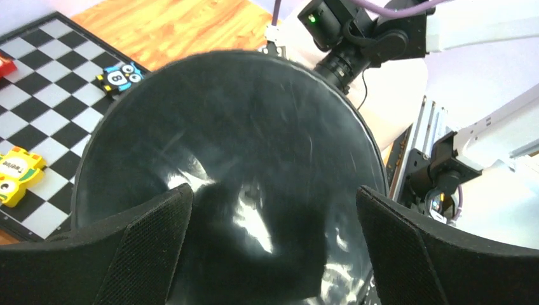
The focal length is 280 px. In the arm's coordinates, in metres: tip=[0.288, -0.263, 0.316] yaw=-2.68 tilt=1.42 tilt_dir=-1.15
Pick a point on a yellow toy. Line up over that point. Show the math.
Yellow toy: at (21, 164)
Spot straight below the gripper: (264, 202)
Offset right in the picture ≈ -0.275 m
Offset up in the picture ≈ 0.105 m
Picture right, in the arm's axes = (cos(yaw), sin(yaw)) = (cos(-2.68), sin(-2.68)) = (-0.895, -0.445)
Picture up, in the arm's axes = (-sin(yaw), cos(yaw)) = (0.445, -0.895)
Move = offset right × picture right + offset up × picture up = -0.275 × (-0.895, -0.445) + 0.105 × (0.445, -0.895) = (0.293, 0.028) m
New position = tip + move = (0.288, -0.263) + (0.293, 0.028) = (0.581, -0.235) m
Length of the move = √(0.293² + 0.028²) = 0.294 m
Lined up before the move (within 0.02 m)? 0.294 ≥ 0.02, so no
